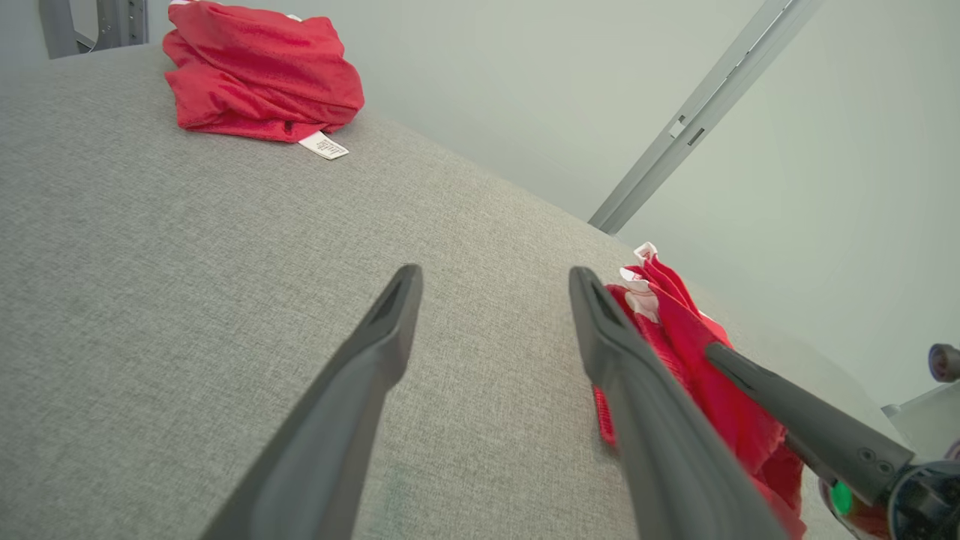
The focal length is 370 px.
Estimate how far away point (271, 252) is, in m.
0.21
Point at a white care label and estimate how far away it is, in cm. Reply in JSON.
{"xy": [318, 143], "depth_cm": 30.1}
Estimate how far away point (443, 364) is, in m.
0.21
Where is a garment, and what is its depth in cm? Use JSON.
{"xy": [265, 81], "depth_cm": 27.0}
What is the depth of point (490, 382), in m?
0.21
